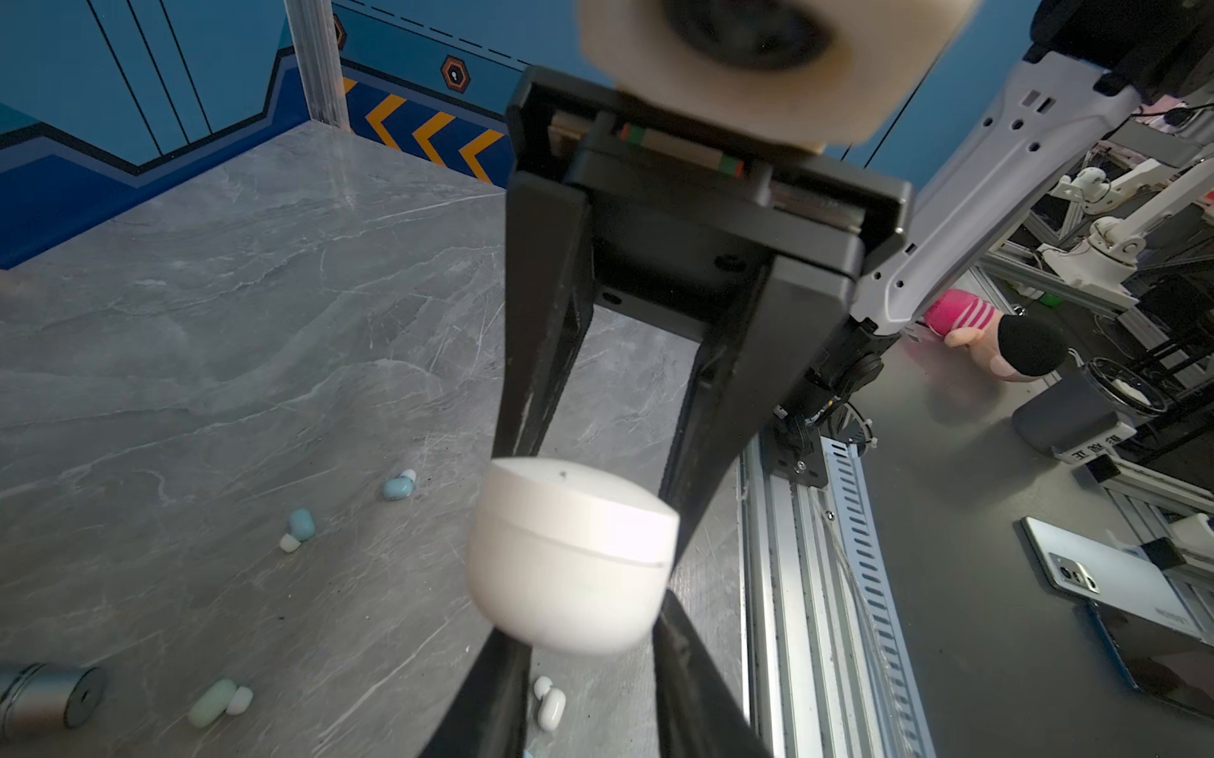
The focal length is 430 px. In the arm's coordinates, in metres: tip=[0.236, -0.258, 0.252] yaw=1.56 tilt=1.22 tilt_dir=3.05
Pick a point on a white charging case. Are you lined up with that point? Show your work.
White charging case: pixel (571, 541)
Spot straight below the gripper: (588, 616)
Error right in the image ~ -0.011 m
Error up in the image ~ 0.001 m
Image right, in the arm's axes = (cos(yaw), sin(yaw)) = (cos(1.56), sin(1.56)) = (0.011, 1.000)
Image up, in the arm's axes = (-sin(yaw), cos(yaw)) = (-1.000, 0.011)
Move = error right * image right + error up * image up = -0.011 * (0.011, 1.000) + 0.001 * (-1.000, 0.011) = (-0.001, -0.011) m
New position = tip + move = (0.236, -0.258) + (-0.001, -0.011) = (0.235, -0.269) m
Length of the move = sqrt((-0.001)**2 + (-0.011)**2) = 0.011 m
Lined up (within 0.02 m)? 0.011 < 0.02, so yes
